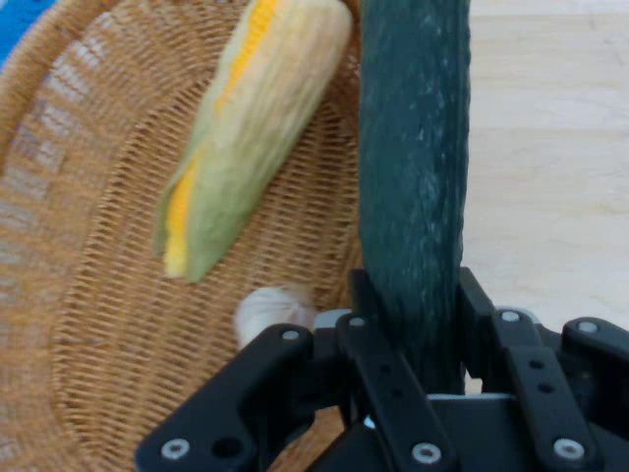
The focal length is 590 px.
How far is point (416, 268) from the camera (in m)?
0.165
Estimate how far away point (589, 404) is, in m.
0.144
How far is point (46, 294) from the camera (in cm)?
37.6
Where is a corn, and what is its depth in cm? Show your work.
Pixel: (282, 54)
Opposite edges: (198, 110), (288, 154)
Apparent size = √((288 − 198)² + (154 − 110)²) = 100 px
Real size ≈ 5.3 cm
Depth = focal length × real size ÷ apparent size = 590 × 5.3 ÷ 100 = 31.3 cm
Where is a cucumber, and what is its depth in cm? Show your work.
Pixel: (416, 39)
Opposite edges: (361, 195), (464, 196)
Apparent size = √((464 − 361)² + (196 − 195)²) = 103 px
Real size ≈ 2.9 cm
Depth = focal length × real size ÷ apparent size = 590 × 2.9 ÷ 103 = 16.6 cm
